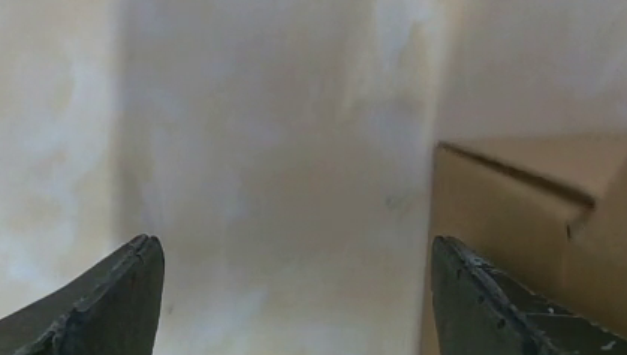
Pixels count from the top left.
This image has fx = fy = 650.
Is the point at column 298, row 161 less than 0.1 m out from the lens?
Nope
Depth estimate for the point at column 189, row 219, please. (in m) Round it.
0.16 m.
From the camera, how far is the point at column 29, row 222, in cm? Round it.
Roughly 14 cm from the viewpoint.
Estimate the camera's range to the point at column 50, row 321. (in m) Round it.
I'd say 0.09 m.
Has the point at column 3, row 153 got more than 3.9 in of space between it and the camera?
Yep
